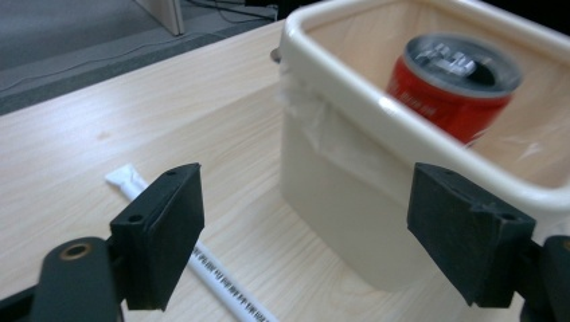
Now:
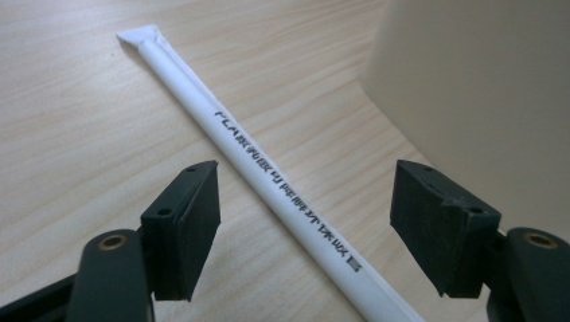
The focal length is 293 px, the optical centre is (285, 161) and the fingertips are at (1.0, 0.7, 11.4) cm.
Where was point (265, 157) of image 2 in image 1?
[212, 259]
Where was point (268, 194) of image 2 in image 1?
[214, 287]
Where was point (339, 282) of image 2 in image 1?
out of view
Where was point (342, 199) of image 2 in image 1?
[265, 280]
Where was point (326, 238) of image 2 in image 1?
[250, 312]
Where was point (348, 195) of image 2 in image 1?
[270, 276]
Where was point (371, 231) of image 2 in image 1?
[285, 301]
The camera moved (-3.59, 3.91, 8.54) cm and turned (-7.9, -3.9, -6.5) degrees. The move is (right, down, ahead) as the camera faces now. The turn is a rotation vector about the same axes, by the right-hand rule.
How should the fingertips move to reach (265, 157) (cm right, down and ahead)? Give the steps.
Same point in image 1: (212, 259)
Lens distortion: small
With the camera's turn undone = (212, 259) rotated by (7.9, 3.9, 6.5) degrees = (227, 208)
Shift in y = 208 - 157 = 51 px
Pixels from centre = 208 - 161 = 47 px
Depth = (focal length * move down - pixels from centre * move ahead) / shift = (293 * 3.91 - 47 * 8.54) / 51 = (1145.63 - 401.38) / 51 = 744.25 / 51 = 14.6 cm
Right of the camera = (x - centre x) * depth / focal length = (265 - 285) * 14.6 / 293 = -1.0 cm
Down from the camera = (y - centre y) * depth / focal length = (157 - 161) * 14.6 / 293 = -0.2 cm
Offset = (right, down, depth) - fingertips = (-1.0, -0.2, 14.6) - (1.0, 0.7, 11.4) = (-2.0, -0.9, 3.2) cm
Between the fingers? no
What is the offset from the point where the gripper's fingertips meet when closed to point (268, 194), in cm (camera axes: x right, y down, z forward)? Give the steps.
Same point in image 1: (214, 287)
Lens distortion: small
With the camera's turn undone = (214, 287) rotated by (7.9, 3.9, 6.5) degrees = (227, 233)
Shift in x = 227 - 268 = -41 px
Pixels from centre = 227 - 285 = -58 px
Depth = (focal length * move right - pixels from centre * move ahead) / shift = (293 * (-3.59) - (-58) * 8.54) / (-41) = (-1051.87 - (-495.32)) / (-41) = -556.55 / (-41) = 13.6 cm
Right of the camera = (x - centre x) * depth / focal length = (268 - 285) * 13.6 / 293 = -0.8 cm
Down from the camera = (y - centre y) * depth / focal length = (194 - 161) * 13.6 / 293 = 1.5 cm
Offset = (right, down, depth) - fingertips = (-0.8, 1.5, 13.6) - (1.0, 0.7, 11.4) = (-1.8, 0.8, 2.2) cm
Between the fingers? no
